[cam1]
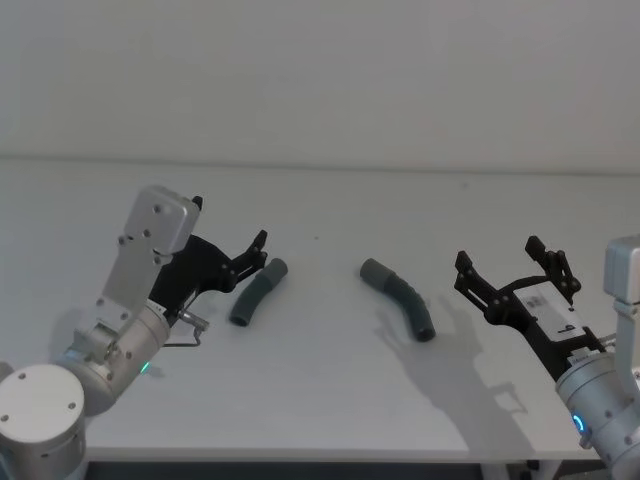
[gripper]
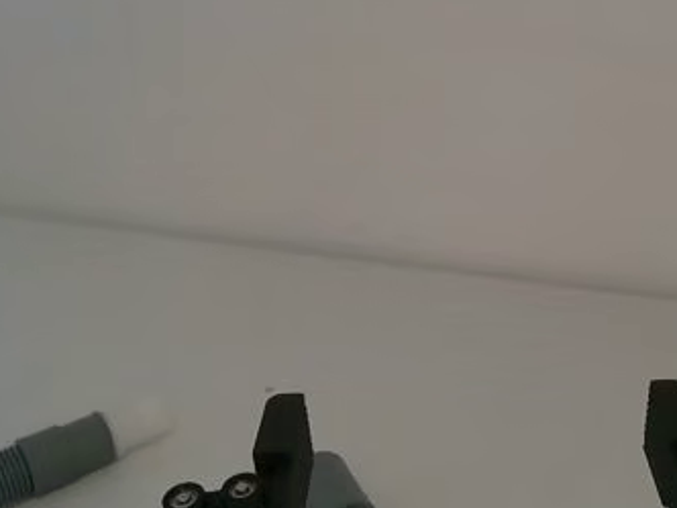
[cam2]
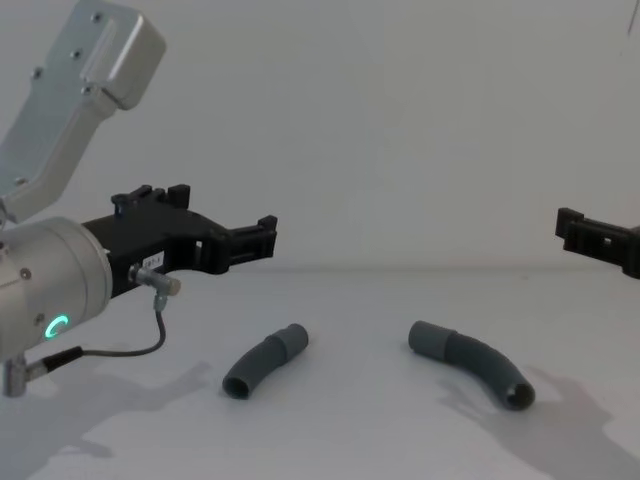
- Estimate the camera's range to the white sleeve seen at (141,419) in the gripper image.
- ~42.0 centimeters
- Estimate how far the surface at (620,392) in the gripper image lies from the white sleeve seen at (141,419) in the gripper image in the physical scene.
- ~25.0 centimeters
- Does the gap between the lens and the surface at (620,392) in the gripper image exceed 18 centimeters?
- yes
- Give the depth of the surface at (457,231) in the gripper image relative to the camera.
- ~55.4 centimeters
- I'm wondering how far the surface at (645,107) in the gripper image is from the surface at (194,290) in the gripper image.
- ~30.4 centimeters
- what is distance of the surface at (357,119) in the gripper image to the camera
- ~53.5 centimeters
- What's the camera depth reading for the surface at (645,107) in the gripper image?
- ~47.4 centimeters
